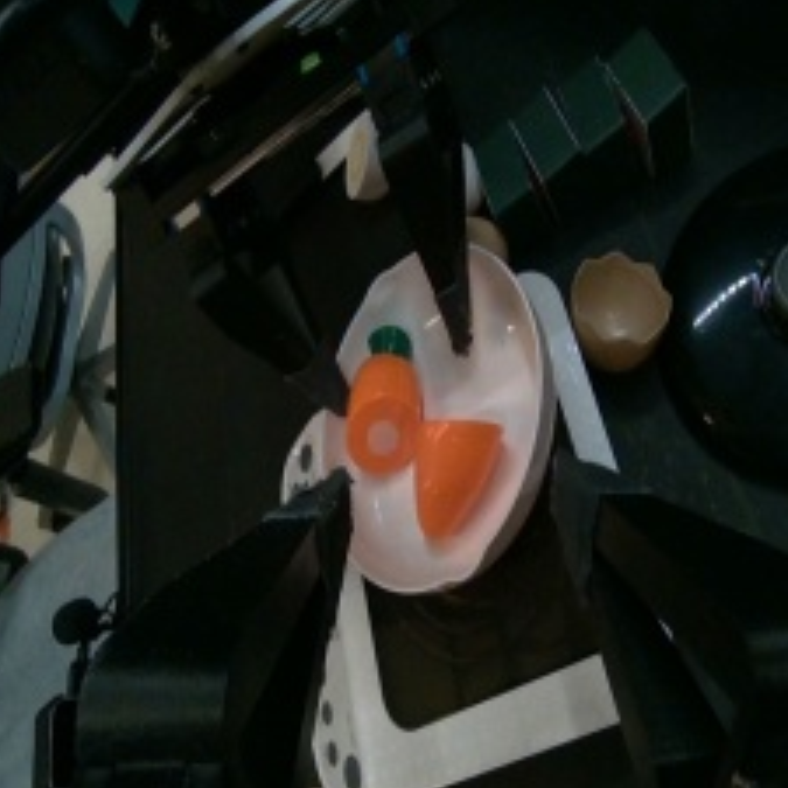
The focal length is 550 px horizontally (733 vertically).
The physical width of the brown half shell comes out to 0.036 m.
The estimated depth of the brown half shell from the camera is 0.212 m.
